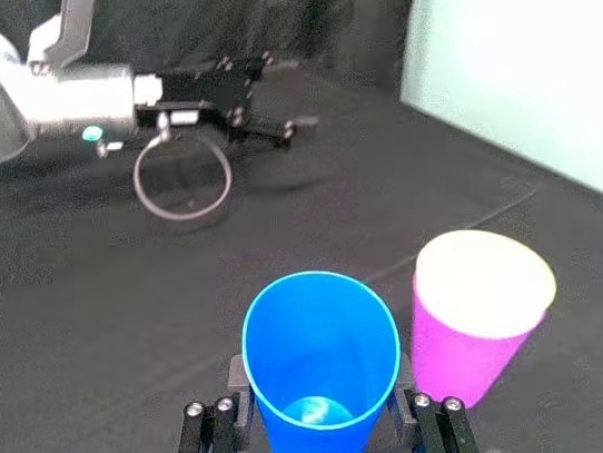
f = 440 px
How far back from the lens is the purple cup at (467, 347)?
A) 10.4 centimeters
B) 20.9 centimeters

B

With point (316, 364) as zero, what's the depth of point (18, 435)?
A) 8.9 centimeters
B) 4.3 centimeters
C) 6.2 centimeters

B

What is the depth value of point (33, 327)?
A) 30.7 centimeters
B) 18.1 centimeters

A

Need to know if point (144, 244) is further from the camera than point (132, 335).
A) Yes
B) No

A

